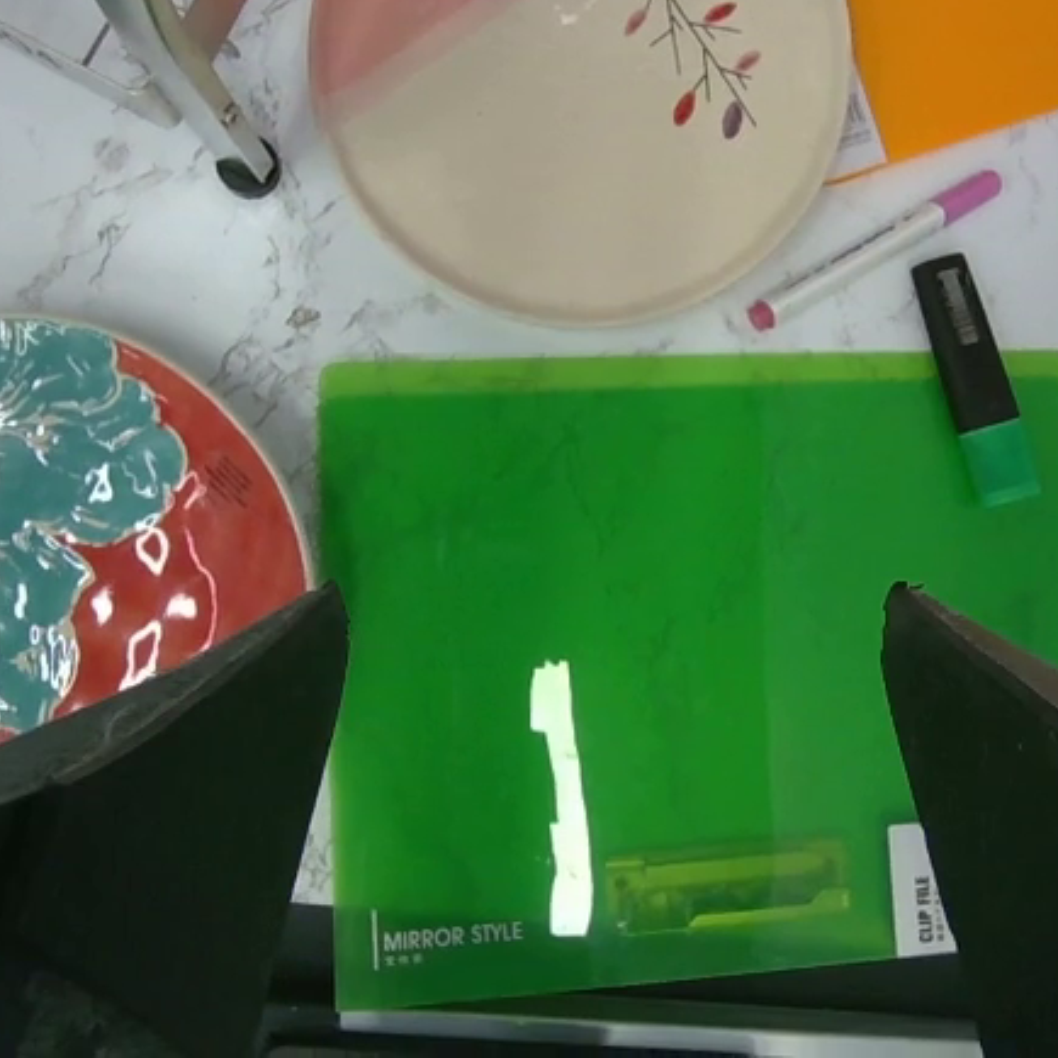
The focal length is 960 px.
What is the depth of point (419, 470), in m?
0.377
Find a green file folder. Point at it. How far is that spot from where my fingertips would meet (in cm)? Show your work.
Where the fingertips would meet: pixel (610, 609), depth: about 14.9 cm
Green file folder: pixel (701, 621), depth: about 38.6 cm
Ahead = object depth - fingertip depth = 38.6 - 14.9 = 23.7 cm
Right of the fingertips: about 3.4 cm
Down from the fingertips: about 3.8 cm
Straight-line distance = sqrt(ahead^2 + right^2 + down^2) = sqrt(23.7^2 + 3.4^2 + 3.8^2) = 24.2 cm
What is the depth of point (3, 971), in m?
0.067
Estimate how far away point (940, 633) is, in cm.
12.1
